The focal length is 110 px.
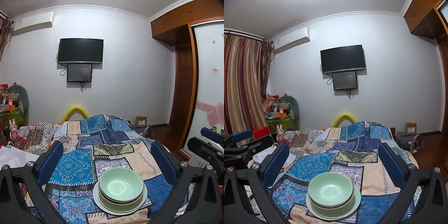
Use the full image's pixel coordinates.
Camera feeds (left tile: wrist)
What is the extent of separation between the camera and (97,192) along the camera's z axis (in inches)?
11.62

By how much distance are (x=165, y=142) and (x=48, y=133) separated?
192.6 cm

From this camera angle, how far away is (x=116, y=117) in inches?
44.83

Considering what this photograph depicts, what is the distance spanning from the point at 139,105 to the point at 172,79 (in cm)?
115.8

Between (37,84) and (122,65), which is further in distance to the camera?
(122,65)

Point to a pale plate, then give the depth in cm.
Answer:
(98, 201), 26.2 cm

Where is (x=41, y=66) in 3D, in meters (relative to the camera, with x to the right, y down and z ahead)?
(-1.157, -0.764, 1.358)

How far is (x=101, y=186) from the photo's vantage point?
27.1cm

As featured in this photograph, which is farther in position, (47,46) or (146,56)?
(146,56)

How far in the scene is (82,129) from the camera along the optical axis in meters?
0.986

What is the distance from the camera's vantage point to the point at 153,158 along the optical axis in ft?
1.736

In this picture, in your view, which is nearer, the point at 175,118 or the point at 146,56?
the point at 146,56

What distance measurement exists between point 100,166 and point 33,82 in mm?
1740

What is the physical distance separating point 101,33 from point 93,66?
2.155ft

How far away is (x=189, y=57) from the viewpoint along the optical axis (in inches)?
61.20

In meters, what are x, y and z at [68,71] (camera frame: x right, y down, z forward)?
(-0.666, -0.632, 1.470)

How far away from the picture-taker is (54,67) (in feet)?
4.726

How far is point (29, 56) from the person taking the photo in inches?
47.93
